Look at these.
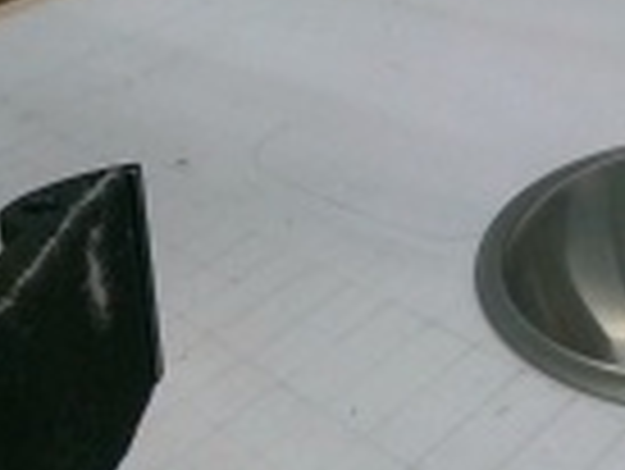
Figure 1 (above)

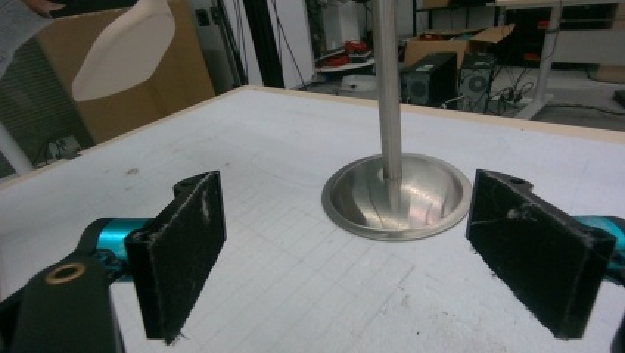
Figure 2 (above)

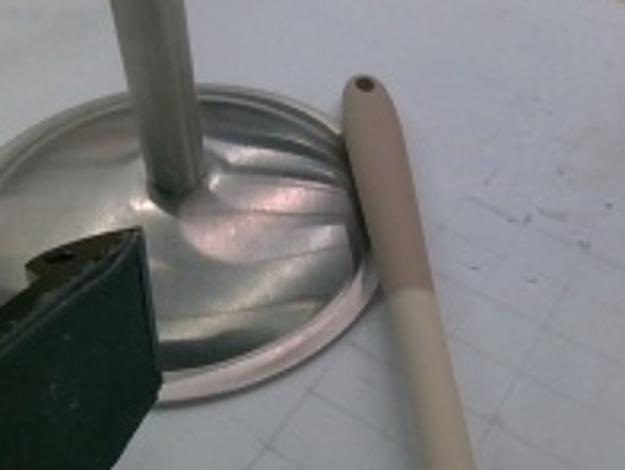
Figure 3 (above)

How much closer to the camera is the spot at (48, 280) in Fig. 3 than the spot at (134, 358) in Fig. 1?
2.2cm
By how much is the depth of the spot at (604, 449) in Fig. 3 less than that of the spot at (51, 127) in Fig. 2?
200.6cm
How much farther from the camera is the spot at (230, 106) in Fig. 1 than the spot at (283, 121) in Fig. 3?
22.6cm
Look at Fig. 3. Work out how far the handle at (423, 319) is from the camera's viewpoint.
19.7cm
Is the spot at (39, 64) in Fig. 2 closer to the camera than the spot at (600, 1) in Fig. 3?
no
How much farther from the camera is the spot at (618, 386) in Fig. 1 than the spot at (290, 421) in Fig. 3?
8.4cm
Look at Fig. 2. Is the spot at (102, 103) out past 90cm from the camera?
yes
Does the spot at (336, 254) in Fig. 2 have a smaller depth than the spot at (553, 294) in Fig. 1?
yes
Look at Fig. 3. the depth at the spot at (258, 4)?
35.0cm
